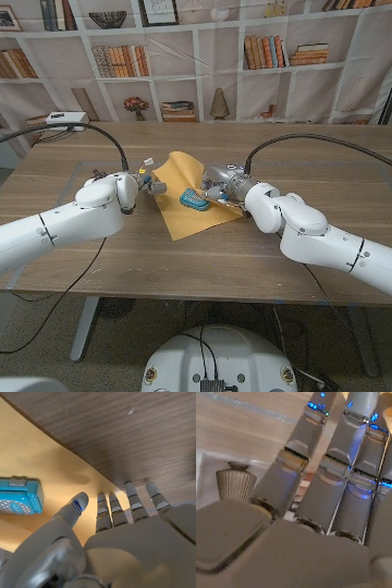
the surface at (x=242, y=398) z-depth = 0.279 metres
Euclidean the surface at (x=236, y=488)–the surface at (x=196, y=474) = 0.072 metres
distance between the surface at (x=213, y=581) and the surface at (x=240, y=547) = 0.010 metres
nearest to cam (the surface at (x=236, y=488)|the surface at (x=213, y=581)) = the surface at (x=213, y=581)
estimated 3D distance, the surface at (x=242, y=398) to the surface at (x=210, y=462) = 0.265 metres
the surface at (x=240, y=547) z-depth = 0.067 metres
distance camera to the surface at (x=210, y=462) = 0.520 metres
